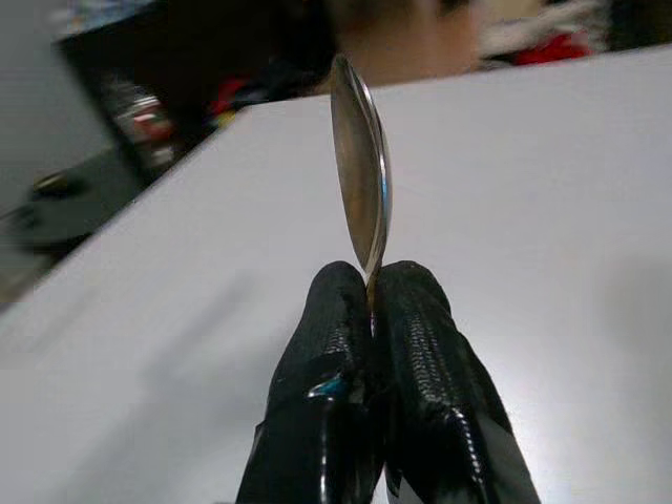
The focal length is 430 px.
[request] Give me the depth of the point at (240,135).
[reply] 77.1 centimeters
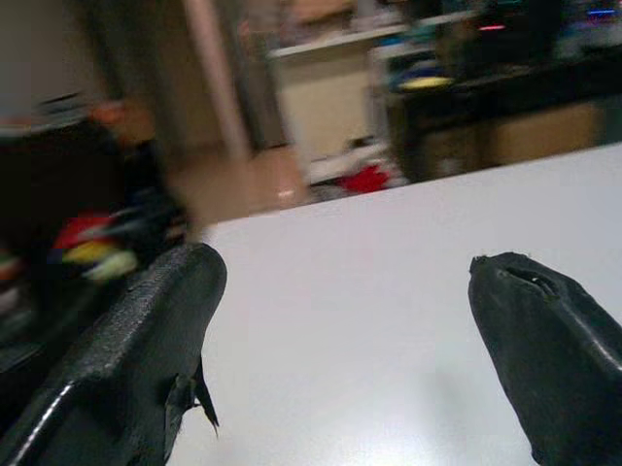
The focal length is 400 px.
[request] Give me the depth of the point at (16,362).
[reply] 92.0 centimeters
